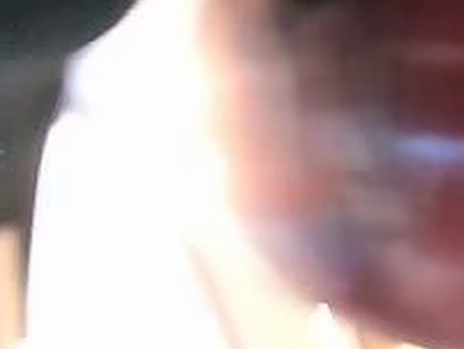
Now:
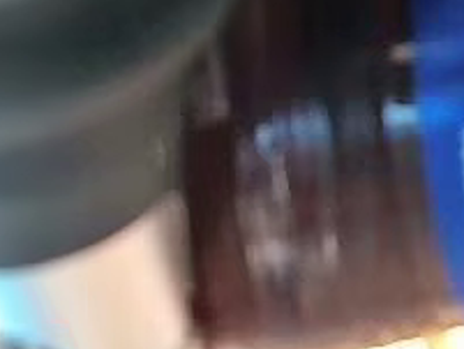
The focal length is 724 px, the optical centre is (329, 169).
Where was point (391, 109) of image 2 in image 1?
moved
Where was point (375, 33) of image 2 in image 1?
moved
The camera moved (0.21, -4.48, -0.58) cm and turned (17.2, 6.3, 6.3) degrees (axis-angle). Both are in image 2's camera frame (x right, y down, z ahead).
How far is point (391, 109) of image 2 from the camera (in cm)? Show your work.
Match in image 1: it moved, so can't triangulate
Estimated depth ≈ 8.0 cm
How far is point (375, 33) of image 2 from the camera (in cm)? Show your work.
Match in image 1: it moved, so can't triangulate
Estimated depth ≈ 8.0 cm
